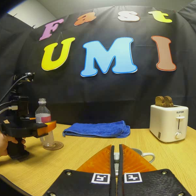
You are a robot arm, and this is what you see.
What's the range from the camera to the round coaster near <54, 146> (centimeters)? Digits only. 35.8
Checking: how far is the point at <158, 86> from my camera right now (centimeters)? Digits only. 52.9
what depth is the point at <91, 128> at
Answer in centimeters. Digits only. 52.8
